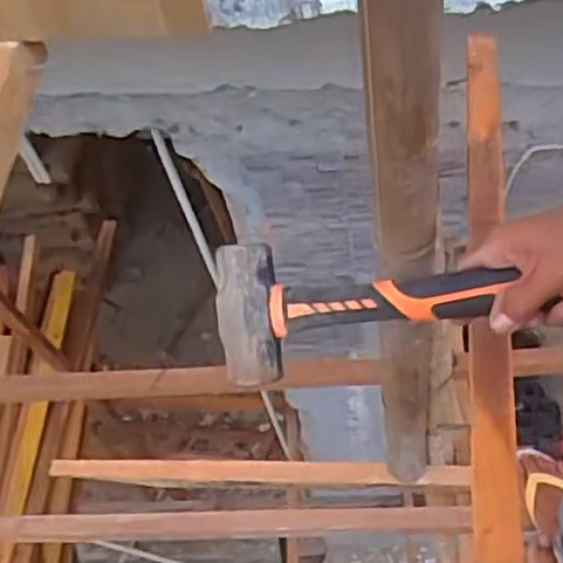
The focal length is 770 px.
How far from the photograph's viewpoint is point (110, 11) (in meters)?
1.071

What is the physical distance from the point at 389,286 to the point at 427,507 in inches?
42.37

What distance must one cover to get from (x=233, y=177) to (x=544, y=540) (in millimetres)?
1467

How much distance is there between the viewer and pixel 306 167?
6.114ft

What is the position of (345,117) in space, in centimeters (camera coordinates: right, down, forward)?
(14.5, -35.7, 169.2)

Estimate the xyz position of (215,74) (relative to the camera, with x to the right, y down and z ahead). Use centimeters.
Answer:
(-12.6, -41.7, 160.3)

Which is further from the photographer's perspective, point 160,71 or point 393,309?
point 160,71

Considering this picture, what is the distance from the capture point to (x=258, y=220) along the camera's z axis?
2.072 meters

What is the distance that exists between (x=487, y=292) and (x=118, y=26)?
759 millimetres

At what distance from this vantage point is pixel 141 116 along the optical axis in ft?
5.967

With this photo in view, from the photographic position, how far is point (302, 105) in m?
1.673

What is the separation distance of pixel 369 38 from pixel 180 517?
3.887 feet

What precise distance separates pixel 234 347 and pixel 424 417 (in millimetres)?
856

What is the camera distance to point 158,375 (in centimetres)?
181.0

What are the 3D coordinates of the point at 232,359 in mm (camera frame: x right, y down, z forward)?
(-34, 57, 566)

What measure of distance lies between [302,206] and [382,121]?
1.313 m

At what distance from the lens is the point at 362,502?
153.3 centimetres

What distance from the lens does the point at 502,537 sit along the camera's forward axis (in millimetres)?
593

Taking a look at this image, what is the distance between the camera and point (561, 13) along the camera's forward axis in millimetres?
1338
